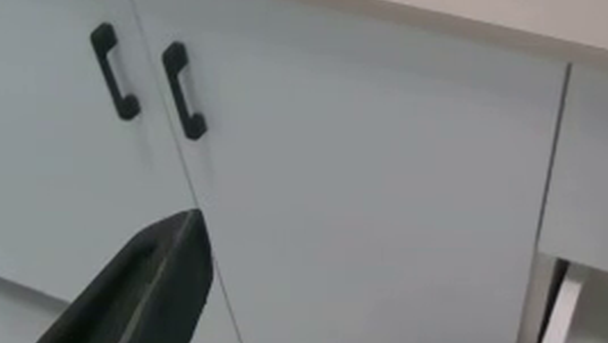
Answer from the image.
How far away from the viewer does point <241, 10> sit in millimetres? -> 660
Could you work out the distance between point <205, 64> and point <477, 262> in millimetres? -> 322
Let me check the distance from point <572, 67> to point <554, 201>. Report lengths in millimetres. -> 141
